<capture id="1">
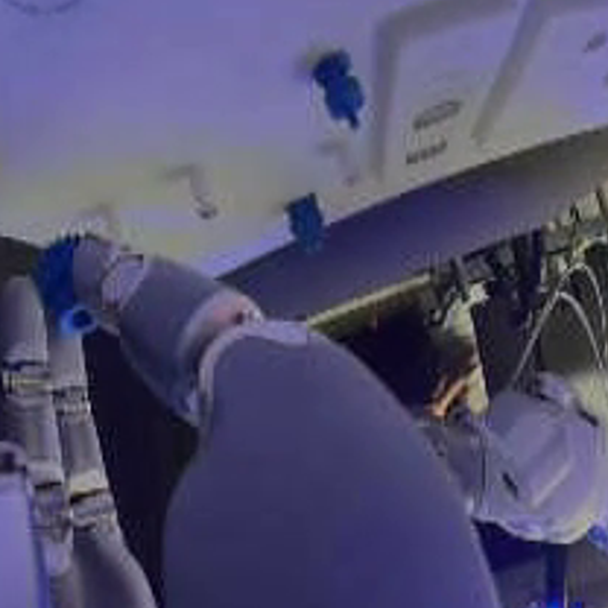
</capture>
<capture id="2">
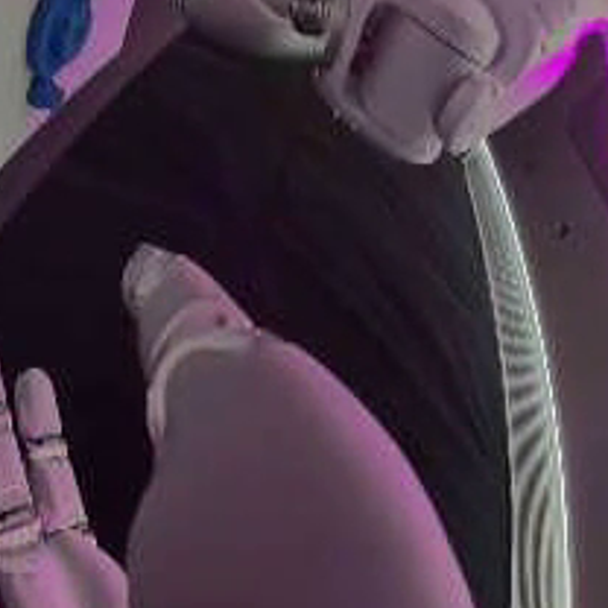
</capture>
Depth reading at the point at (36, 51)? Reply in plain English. Close to 19.3 centimetres.
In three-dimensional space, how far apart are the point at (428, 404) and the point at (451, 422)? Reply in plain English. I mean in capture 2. Roughly 12.6 centimetres.
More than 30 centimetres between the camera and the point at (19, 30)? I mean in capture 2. no
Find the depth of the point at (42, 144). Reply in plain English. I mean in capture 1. The depth is 11.2 centimetres.
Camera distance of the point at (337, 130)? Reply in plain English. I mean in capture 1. Estimated at 19.6 centimetres.
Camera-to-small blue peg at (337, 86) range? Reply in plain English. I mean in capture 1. The small blue peg at (337, 86) sits about 15.1 centimetres away.
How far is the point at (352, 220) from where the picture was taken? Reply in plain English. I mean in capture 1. It's roughly 34.2 centimetres from the lens.
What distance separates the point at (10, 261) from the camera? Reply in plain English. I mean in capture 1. Looks like 16.2 centimetres.
